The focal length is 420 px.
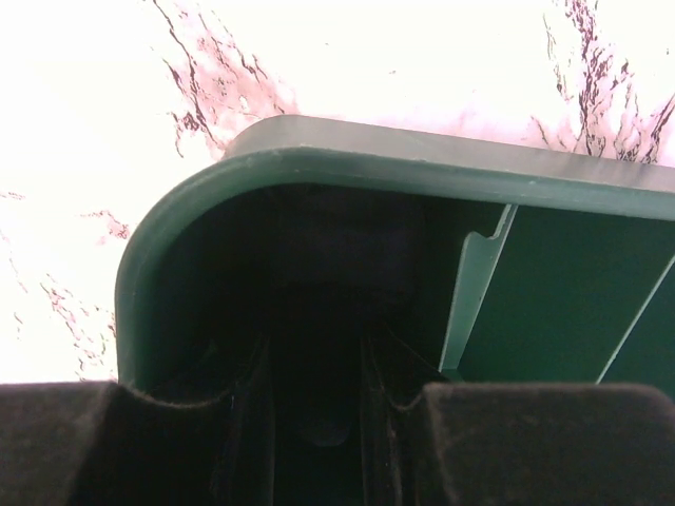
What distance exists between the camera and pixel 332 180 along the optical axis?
0.223ft

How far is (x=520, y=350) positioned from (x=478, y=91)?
101 millimetres

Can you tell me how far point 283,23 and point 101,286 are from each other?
112 millimetres

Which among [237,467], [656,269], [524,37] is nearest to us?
[237,467]

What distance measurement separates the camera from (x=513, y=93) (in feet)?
0.486

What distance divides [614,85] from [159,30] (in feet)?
0.524

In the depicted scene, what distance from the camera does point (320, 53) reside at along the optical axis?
0.425 feet

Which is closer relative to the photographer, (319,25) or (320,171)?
(320,171)

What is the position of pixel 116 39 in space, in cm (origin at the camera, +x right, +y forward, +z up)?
(-6.4, 11.7, 6.2)

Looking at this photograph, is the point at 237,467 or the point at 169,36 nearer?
the point at 237,467

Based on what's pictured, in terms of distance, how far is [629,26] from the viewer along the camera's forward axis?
0.145m

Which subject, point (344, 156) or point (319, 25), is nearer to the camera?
point (344, 156)

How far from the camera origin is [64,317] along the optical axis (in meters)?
0.155

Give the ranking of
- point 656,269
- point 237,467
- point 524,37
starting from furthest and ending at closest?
1. point 524,37
2. point 656,269
3. point 237,467

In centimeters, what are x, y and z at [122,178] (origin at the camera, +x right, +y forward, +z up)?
(-7.2, 13.6, 2.5)

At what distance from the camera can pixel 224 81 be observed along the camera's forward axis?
128mm

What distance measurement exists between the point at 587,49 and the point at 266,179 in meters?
0.141

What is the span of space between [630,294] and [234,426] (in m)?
0.116

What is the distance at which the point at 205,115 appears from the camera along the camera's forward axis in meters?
0.131

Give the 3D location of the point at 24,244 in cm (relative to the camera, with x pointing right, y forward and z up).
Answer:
(-10.7, 13.9, 0.4)

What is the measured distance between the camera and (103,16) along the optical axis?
0.114 m

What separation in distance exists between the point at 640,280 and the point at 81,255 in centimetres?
17.9

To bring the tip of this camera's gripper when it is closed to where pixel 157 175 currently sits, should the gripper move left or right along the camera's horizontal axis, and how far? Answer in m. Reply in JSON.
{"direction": "left", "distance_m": 0.055}

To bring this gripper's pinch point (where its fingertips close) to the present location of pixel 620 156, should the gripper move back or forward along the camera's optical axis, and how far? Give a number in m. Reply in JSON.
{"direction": "forward", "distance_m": 0.020}

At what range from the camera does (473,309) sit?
0.190 meters

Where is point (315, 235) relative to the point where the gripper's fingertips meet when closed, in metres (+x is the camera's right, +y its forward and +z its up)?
(-0.003, 0.005, 0.027)

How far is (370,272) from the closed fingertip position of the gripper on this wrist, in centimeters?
2.6
